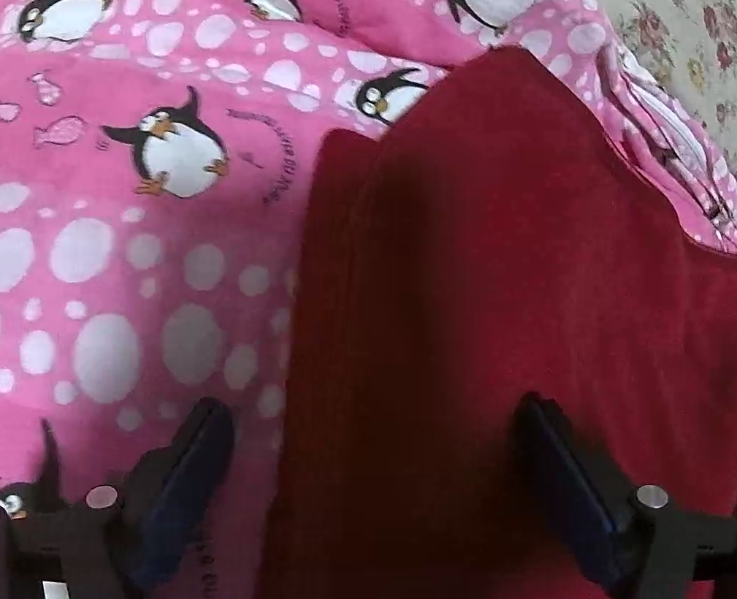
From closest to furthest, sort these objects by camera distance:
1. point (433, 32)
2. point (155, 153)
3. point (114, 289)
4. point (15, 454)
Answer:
point (15, 454) → point (114, 289) → point (155, 153) → point (433, 32)

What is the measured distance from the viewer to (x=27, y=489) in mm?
80

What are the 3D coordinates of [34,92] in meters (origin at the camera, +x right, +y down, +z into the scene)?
(-0.131, -0.079, 0.125)

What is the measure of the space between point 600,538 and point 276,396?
0.086 meters

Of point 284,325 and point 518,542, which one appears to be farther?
point 284,325

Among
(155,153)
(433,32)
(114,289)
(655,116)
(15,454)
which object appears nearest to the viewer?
(15,454)

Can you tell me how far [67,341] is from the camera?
0.100m

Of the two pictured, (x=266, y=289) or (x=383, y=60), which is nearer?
(x=266, y=289)

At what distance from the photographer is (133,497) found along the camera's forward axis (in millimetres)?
73

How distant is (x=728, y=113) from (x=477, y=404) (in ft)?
1.099

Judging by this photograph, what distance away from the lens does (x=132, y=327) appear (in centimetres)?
10.9

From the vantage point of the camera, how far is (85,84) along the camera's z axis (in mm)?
139

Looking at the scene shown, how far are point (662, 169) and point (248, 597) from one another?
333 millimetres

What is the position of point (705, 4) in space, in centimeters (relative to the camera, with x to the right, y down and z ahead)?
(25.3, -22.1, 21.1)

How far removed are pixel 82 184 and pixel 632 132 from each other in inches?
11.82

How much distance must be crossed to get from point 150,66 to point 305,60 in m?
0.073

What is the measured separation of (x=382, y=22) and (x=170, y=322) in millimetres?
180

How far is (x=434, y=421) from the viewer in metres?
0.111

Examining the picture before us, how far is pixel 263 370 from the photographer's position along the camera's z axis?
0.119 m

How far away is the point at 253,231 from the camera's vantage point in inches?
5.43

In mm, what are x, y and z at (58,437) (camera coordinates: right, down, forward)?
(-77, 35, 89)

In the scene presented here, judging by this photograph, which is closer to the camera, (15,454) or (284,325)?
(15,454)

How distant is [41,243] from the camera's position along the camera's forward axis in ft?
0.352
